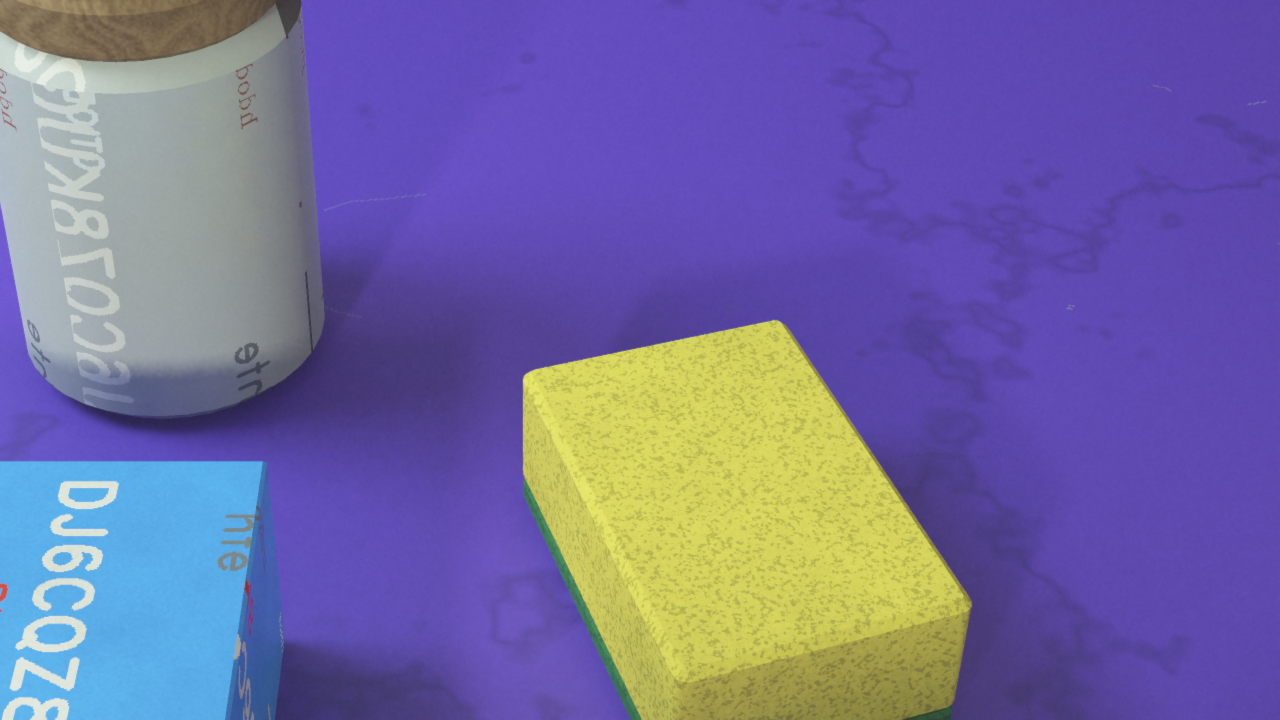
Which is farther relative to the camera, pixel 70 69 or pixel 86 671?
pixel 70 69

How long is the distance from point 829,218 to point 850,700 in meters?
0.204

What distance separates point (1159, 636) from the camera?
0.501m

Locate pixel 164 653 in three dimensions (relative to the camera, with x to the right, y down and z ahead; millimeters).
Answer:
(-90, 56, 413)

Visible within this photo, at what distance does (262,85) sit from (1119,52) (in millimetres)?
320

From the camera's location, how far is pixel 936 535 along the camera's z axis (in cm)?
52.5

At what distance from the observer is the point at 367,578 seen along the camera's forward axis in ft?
1.663

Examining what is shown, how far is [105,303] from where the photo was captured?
20.42 inches

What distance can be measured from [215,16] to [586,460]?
129mm

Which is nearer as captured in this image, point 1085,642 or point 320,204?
point 1085,642

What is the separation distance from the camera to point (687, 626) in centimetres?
44.4

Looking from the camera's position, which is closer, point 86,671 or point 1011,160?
point 86,671

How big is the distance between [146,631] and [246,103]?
0.137 meters

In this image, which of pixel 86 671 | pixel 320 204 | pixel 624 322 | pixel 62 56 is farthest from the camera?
pixel 320 204

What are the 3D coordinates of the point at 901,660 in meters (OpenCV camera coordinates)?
(0.055, 0.063, 0.455)

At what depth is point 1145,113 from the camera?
2.219 ft

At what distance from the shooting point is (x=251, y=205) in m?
0.514

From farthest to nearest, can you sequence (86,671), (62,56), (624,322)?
(624,322), (62,56), (86,671)

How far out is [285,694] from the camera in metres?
0.478

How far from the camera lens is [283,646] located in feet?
1.600

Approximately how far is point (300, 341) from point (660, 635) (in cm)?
15.5

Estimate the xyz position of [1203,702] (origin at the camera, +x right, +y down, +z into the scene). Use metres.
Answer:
(0.126, 0.077, 0.485)

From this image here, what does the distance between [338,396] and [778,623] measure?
0.161 meters
